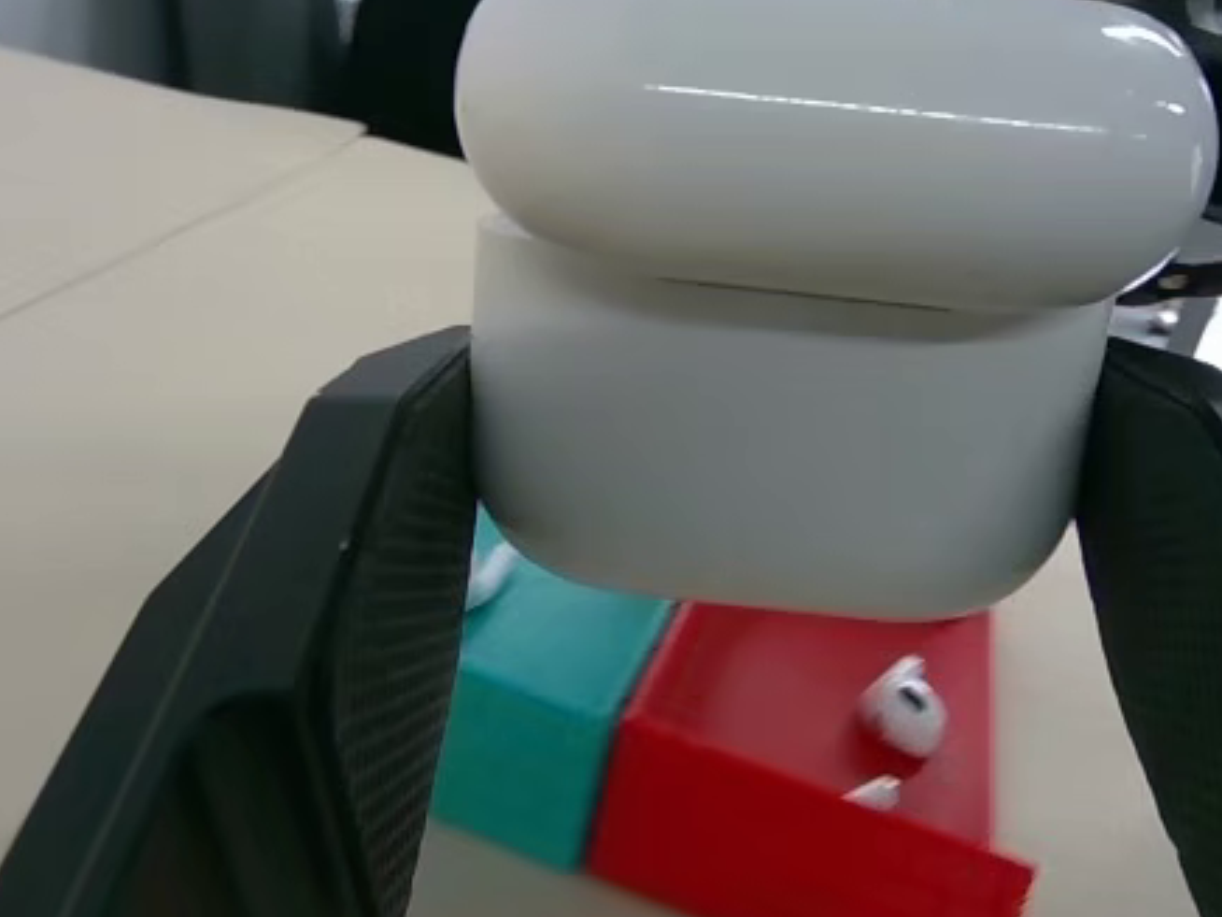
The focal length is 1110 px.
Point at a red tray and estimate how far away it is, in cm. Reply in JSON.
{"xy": [727, 823], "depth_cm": 21.4}
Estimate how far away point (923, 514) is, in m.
0.086
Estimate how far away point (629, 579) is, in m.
0.094
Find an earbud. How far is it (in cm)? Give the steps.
Location: (901, 710)
Edge pixels: (879, 679), (940, 740)
Span in pixels = sqrt((940 - 879)^2 + (740 - 679)^2) = 86 px
Actual span ≈ 2.1 cm
Depth = focal length * actual span / span in pixels = 1110 * 2.1 / 86 = 27.1 cm
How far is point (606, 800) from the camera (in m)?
0.223
